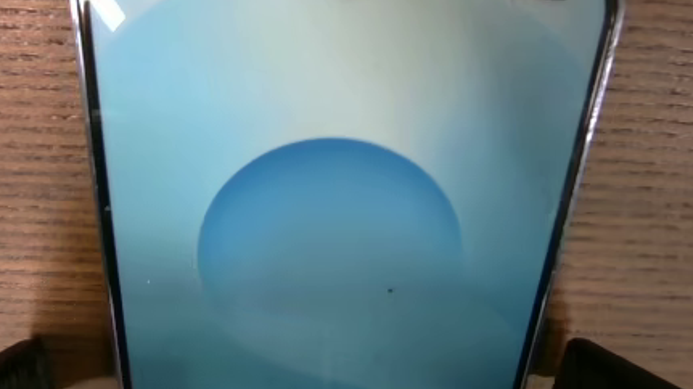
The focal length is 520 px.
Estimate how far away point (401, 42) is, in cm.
7.2
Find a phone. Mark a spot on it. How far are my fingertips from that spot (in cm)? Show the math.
Where the fingertips would meet: at (302, 367), depth ~ 9.5 cm
Phone: at (344, 82), depth ~ 7.4 cm
Forward = object depth - fingertip depth = 7.4 - 9.5 = -2.1 cm
Right of the fingertips ~ 0.6 cm
Down from the fingertips ~ -4.8 cm
Straight-line distance = sqrt(forward**2 + right**2 + down**2) = sqrt((-2.1)**2 + 0.6**2 + (-4.8)**2) = 5.3 cm
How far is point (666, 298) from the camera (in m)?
0.10
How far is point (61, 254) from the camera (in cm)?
9.2
